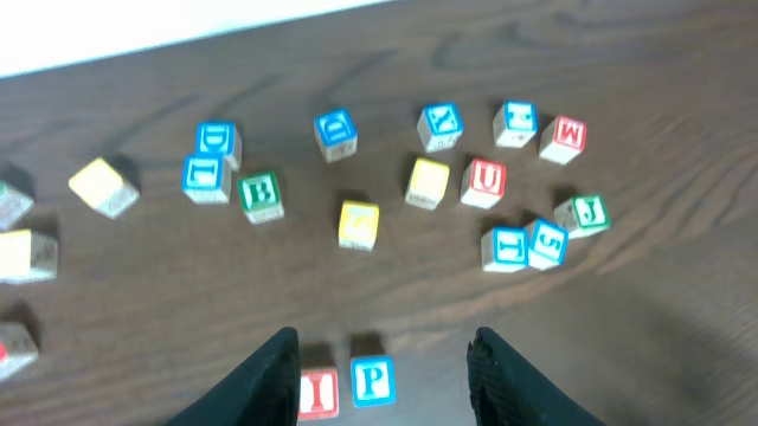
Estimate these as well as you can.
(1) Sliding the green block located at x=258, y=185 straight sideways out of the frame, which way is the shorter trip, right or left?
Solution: Left.
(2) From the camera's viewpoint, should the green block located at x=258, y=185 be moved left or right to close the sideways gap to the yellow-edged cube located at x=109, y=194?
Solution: Left.
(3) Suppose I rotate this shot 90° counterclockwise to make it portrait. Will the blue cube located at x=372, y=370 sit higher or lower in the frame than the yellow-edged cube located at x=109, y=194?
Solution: Higher.
